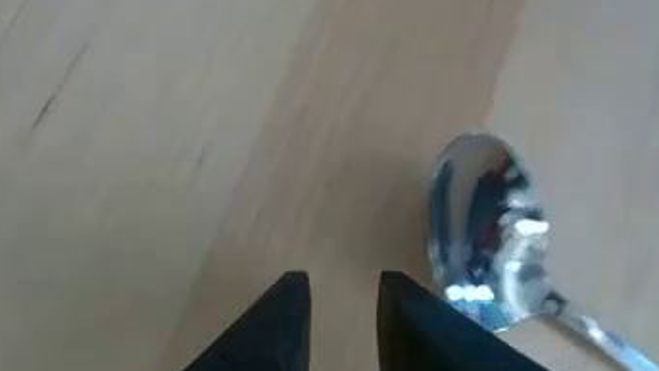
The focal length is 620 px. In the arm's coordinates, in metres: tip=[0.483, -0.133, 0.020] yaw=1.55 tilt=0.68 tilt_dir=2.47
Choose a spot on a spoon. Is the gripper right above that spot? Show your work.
Spoon: pixel (467, 175)
Spot straight below the gripper: (312, 299)
Error right in the image ≈ 0.028 m
Error up in the image ≈ 0.025 m
Image right, in the arm's axes = (cos(yaw), sin(yaw)) = (cos(1.55), sin(1.55)) = (0.021, 1.000)
Image up, in the arm's axes = (-sin(yaw), cos(yaw)) = (-1.000, 0.021)
Move = error right · image right + error up · image up = 0.028 · (0.021, 1.000) + 0.025 · (-1.000, 0.021) = (-0.024, 0.029) m
New position = tip + move = (0.483, -0.133) + (-0.024, 0.029) = (0.459, -0.104) m
Length of the move = √((-0.024)² + 0.029²) = 0.038 m
Lined up (within 0.02 m)? 0.038 ≥ 0.02, so no
